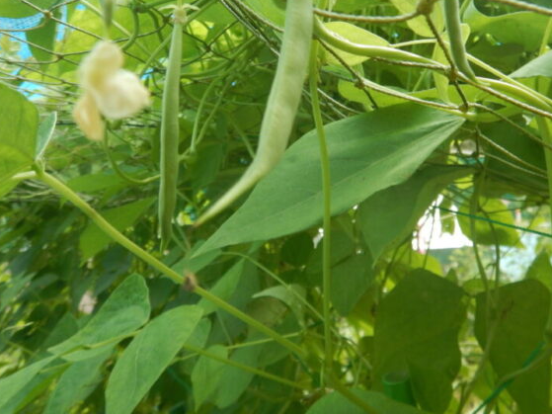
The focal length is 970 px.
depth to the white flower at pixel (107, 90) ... 10.9 inches
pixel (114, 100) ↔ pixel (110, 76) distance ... 0.3 inches
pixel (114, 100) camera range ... 10.9 inches
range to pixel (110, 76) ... 10.9 inches
